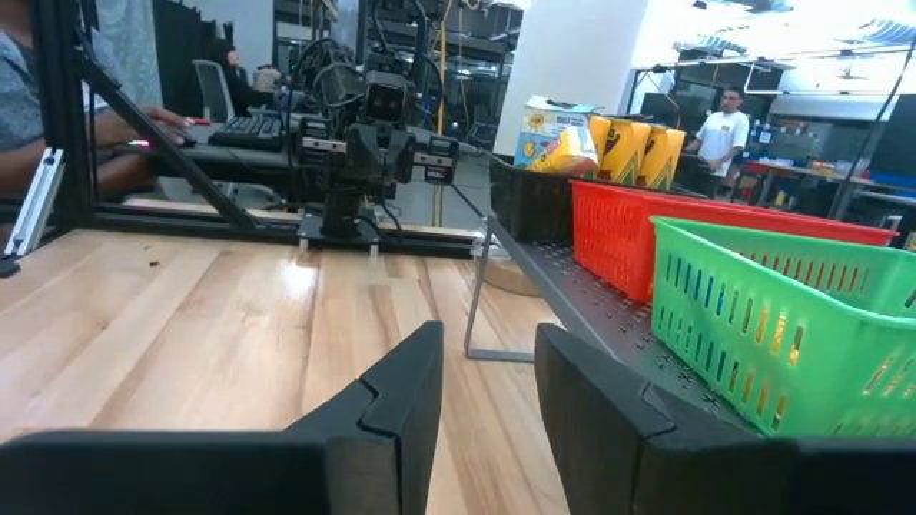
What is the forward (approach-axis) distance from the jaw tips to the red tray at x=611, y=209?
a. 182 millimeters
b. 120 millimeters
Answer: a. 182 millimeters
Test item: indicate whether the red tray is located left or right of the gripper.
a. left
b. right
Answer: b. right
